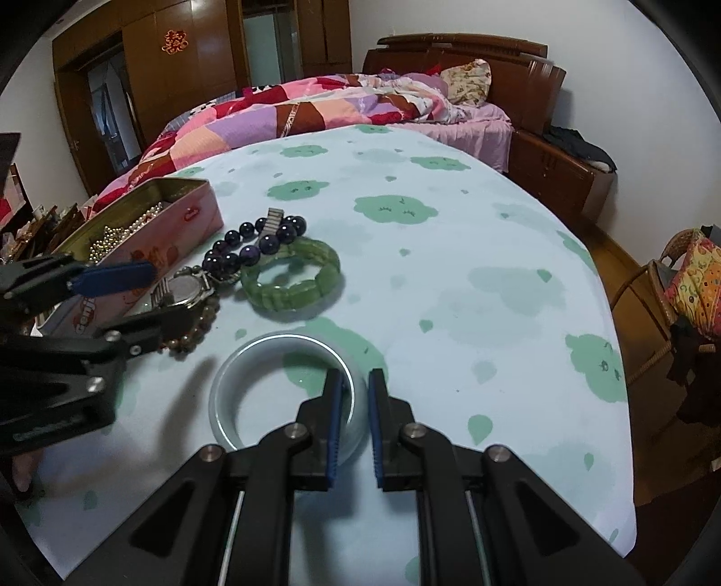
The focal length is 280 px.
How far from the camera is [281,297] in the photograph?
5.81 inches

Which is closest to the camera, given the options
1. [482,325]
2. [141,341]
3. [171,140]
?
[141,341]

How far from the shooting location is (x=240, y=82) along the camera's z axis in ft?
6.807

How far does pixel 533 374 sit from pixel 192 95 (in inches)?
138.24

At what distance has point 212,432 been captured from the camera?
10.3 centimetres

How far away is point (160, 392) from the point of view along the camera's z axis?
0.124 m

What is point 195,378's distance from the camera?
0.427 feet

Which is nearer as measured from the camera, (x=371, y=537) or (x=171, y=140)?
(x=371, y=537)

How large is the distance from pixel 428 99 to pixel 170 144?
3.802ft

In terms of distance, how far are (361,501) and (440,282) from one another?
0.417 feet

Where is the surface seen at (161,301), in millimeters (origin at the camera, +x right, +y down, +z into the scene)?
(-117, -4, 140)

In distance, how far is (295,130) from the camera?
2.667 feet

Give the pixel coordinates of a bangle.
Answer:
(235, 383)

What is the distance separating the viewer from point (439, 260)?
17.4 cm

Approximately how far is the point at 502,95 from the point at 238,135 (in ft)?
4.724

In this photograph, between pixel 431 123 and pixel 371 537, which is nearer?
pixel 371 537

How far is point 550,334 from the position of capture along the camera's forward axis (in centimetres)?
12.5

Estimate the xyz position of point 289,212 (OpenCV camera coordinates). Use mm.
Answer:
(-56, -84, 231)
